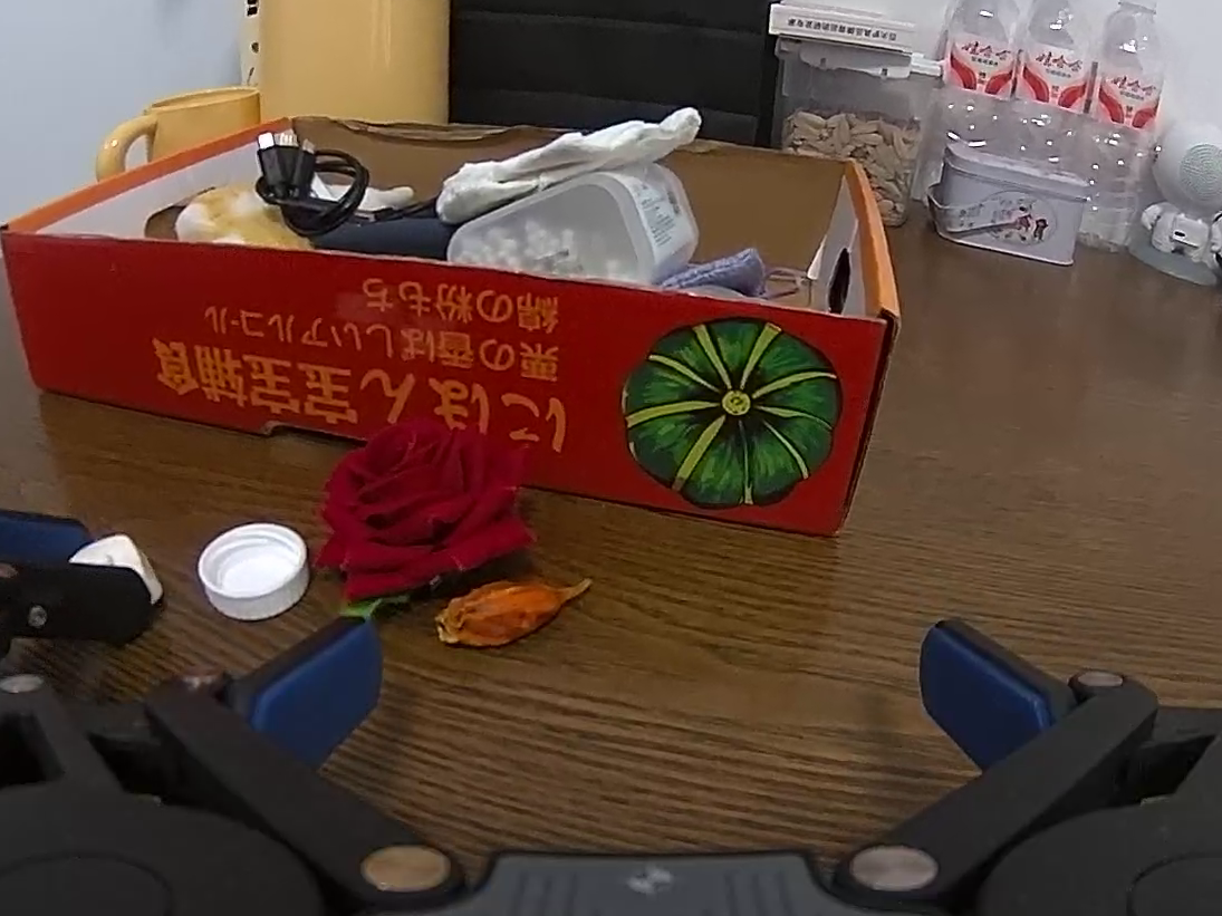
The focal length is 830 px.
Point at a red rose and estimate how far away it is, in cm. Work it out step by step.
Location: (419, 502)
Edges: (326, 522), (521, 483)
Span in the image = √((521 - 326)² + (522 - 483)²) = 199 px
Real span ≈ 5.1 cm
Distance from the camera = focal length · real span / span in the image = 830 · 5.1 / 199 = 21.3 cm
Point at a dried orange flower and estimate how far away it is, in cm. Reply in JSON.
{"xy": [499, 613], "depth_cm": 19.2}
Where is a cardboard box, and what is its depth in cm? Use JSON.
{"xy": [642, 396], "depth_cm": 22.7}
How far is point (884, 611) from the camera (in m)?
0.22
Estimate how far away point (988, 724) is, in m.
0.11
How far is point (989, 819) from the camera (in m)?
0.06
